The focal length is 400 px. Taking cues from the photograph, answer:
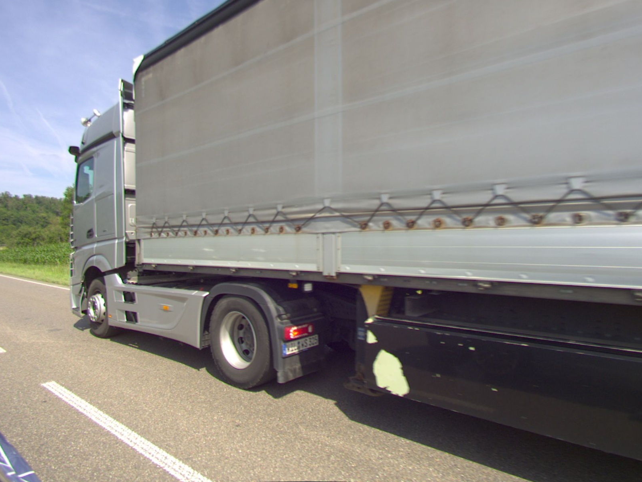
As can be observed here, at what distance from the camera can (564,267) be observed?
2306 millimetres

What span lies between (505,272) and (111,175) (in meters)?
5.83

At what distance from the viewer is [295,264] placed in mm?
3440

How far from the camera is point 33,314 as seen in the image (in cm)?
886

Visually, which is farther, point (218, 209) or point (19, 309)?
point (19, 309)

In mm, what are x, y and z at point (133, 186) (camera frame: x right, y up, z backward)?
(-2642, 741, -5550)

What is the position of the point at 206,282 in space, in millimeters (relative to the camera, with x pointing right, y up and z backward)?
(-1592, -556, -5537)

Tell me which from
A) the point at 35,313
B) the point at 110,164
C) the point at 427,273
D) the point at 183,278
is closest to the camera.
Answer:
the point at 427,273

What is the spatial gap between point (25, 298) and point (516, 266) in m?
13.9

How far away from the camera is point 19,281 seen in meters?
18.0

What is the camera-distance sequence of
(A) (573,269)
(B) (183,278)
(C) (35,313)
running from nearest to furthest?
1. (A) (573,269)
2. (B) (183,278)
3. (C) (35,313)

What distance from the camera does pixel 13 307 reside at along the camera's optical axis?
10030mm

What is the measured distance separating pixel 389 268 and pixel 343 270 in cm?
52

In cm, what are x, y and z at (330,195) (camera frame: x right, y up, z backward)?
(8, 37, -328)

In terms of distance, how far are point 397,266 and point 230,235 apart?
3.49 metres

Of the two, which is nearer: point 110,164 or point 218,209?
point 218,209

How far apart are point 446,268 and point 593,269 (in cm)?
78

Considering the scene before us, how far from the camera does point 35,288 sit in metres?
15.1

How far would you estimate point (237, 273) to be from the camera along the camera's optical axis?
619 cm

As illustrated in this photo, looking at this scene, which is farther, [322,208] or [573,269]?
[322,208]

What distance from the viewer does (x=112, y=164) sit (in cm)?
606

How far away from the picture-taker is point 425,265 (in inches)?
108

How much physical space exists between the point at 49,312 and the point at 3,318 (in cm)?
87
